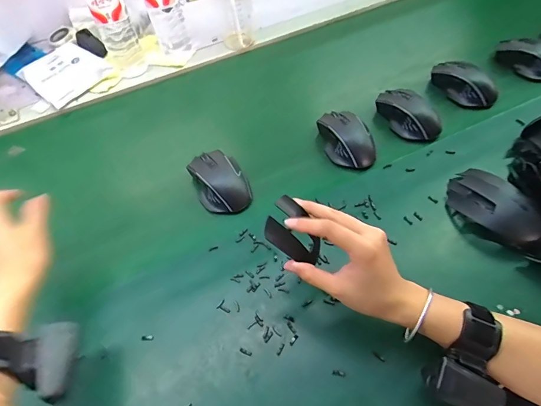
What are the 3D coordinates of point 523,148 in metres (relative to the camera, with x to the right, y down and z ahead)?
(0.356, -0.077, 0.521)

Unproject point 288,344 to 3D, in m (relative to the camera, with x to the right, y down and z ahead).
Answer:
(0.020, 0.159, 0.414)

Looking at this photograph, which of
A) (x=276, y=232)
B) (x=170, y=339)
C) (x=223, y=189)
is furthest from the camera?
(x=223, y=189)

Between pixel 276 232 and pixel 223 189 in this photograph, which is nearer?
pixel 276 232

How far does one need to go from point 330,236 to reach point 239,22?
0.576m

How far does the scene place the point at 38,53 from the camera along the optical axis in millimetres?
833

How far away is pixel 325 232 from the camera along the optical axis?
348 mm

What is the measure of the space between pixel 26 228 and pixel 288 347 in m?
0.320

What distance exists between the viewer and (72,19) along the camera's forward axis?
2.730 feet

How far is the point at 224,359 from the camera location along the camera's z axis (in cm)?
40.8

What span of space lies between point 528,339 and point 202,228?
390 mm

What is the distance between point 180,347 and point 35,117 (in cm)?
53.7

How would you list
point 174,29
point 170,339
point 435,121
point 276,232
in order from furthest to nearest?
1. point 174,29
2. point 435,121
3. point 170,339
4. point 276,232

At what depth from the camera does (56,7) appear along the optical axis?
0.815 metres

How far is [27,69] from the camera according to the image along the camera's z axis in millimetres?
739

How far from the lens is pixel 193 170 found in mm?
543

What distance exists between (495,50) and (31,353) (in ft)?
2.734

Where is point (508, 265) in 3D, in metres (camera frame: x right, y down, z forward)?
(0.288, 0.075, 0.448)

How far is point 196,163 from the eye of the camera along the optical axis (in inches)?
21.70

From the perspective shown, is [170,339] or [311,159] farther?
[311,159]

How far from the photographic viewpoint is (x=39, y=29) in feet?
2.679

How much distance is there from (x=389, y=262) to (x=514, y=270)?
8.18 inches

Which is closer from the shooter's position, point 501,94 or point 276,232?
point 276,232
